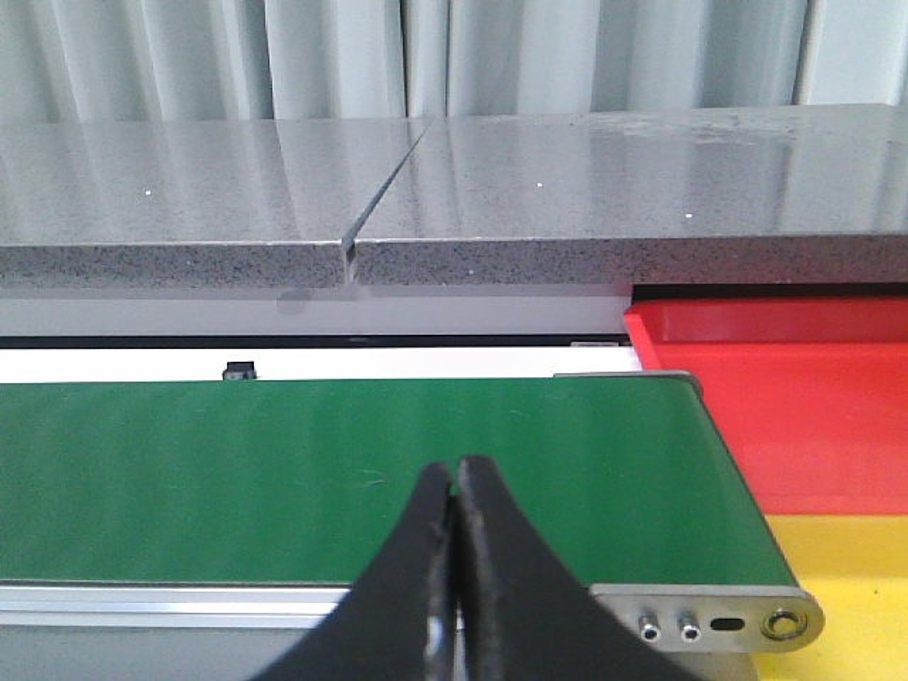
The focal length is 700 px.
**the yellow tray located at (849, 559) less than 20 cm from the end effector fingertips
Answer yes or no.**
no

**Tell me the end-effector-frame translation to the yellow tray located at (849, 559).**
18.5 cm to the right, then 15.1 cm down, then 17.7 cm forward

